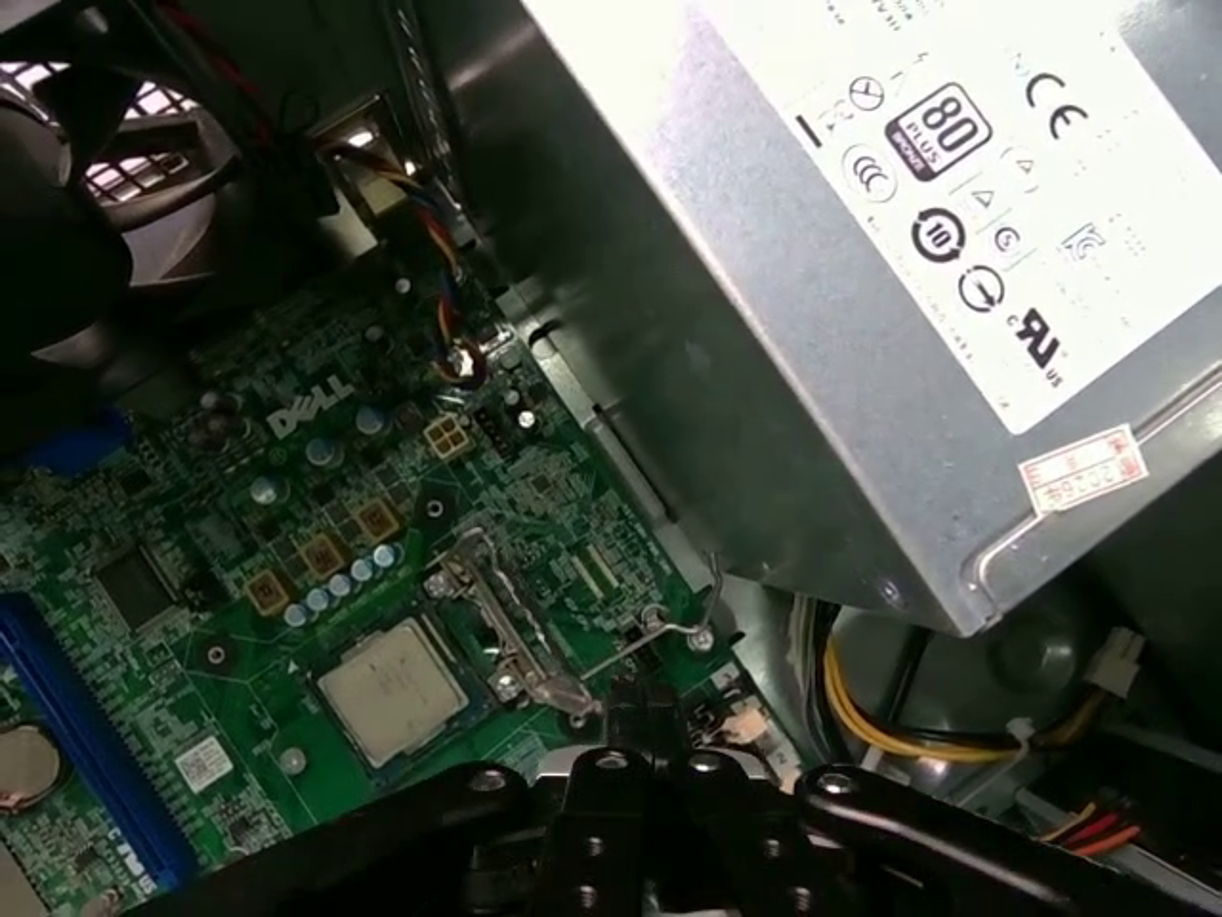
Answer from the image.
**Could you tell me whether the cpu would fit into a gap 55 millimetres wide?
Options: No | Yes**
Yes

